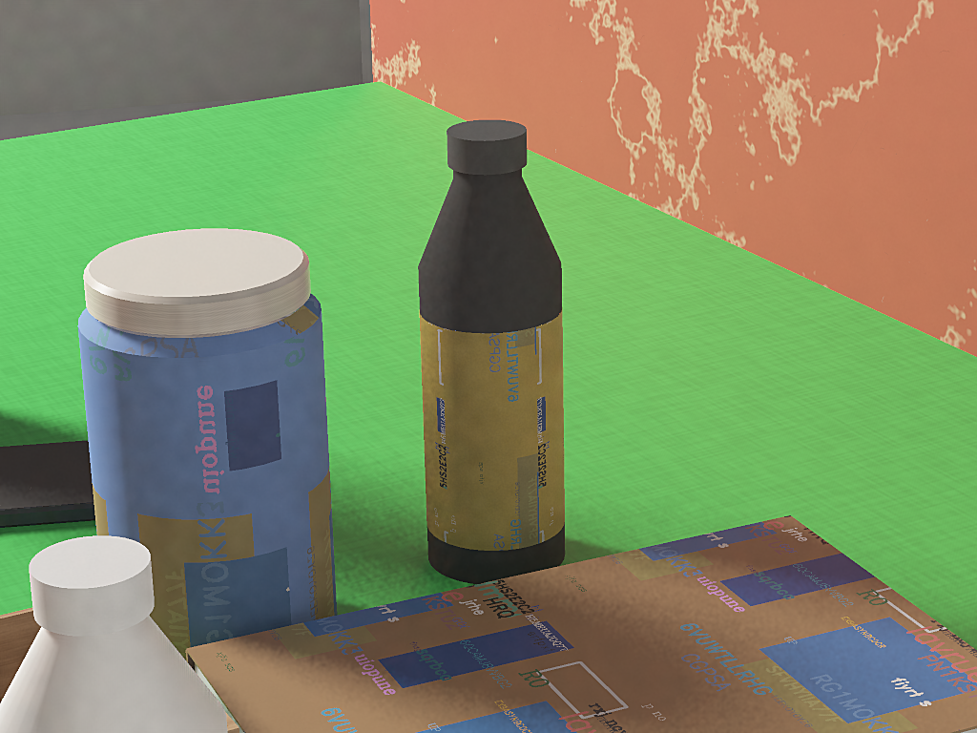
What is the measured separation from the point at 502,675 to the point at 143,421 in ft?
0.495

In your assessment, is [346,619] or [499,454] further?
[499,454]

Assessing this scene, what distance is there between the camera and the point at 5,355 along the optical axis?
1.170m

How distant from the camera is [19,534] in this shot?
0.974 meters

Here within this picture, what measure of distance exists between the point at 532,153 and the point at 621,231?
171 millimetres

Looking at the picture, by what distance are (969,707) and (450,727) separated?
0.169m

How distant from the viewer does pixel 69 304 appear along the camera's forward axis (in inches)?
48.74

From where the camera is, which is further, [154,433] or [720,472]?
[720,472]

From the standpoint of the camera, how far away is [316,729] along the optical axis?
2.502 ft

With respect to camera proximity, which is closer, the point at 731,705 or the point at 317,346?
the point at 731,705

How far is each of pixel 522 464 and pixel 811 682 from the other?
0.167 meters

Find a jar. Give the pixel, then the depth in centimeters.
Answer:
[212,428], 80.8 centimeters

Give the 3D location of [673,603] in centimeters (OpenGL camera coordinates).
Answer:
(6.6, -8.5, -84.0)

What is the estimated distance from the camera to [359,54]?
90.20 inches

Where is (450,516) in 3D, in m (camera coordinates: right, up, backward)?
(-0.015, -0.059, -0.916)

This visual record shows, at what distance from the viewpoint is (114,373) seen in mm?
810

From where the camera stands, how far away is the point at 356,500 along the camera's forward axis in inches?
39.27

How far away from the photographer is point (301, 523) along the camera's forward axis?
2.754 feet
